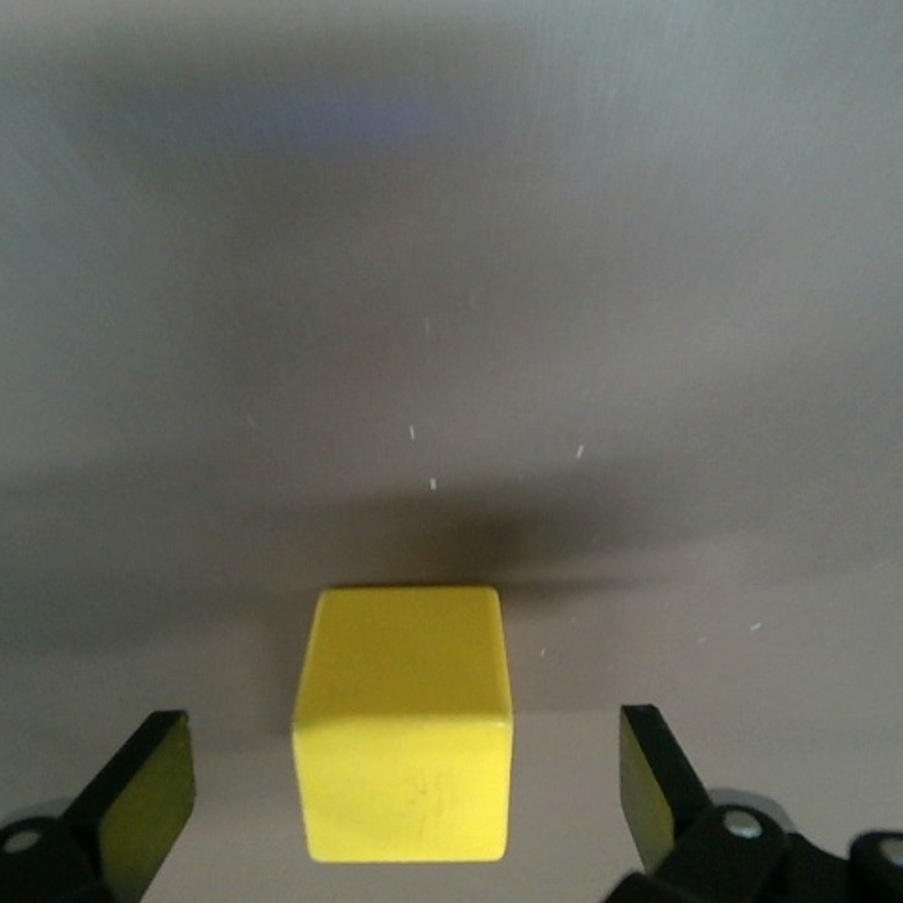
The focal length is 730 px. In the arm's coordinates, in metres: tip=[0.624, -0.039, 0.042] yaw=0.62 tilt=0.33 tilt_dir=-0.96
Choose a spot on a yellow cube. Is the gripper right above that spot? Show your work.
Yellow cube: at (401, 732)
Going straight down, the gripper lands at: (410, 662)
Gap right in the picture ≈ -0.002 m
Gap up in the picture ≈ -0.007 m
Picture right, in the arm's axes = (cos(yaw), sin(yaw)) = (cos(0.62), sin(0.62)) = (0.814, 0.581)
Picture up, in the arm's axes = (-sin(yaw), cos(yaw)) = (-0.581, 0.814)
Move = gap right × picture right + gap up × picture up = -0.002 × (0.814, 0.581) + (-0.007) × (-0.581, 0.814) = (0.002, -0.007) m
Goal = tip + move = (0.624, -0.039) + (0.002, -0.007) = (0.626, -0.046) m
Length of the move = √(0.002² + (-0.007)²) = 0.007 m
Lined up (within 0.02 m)? 0.007 < 0.02, so yes
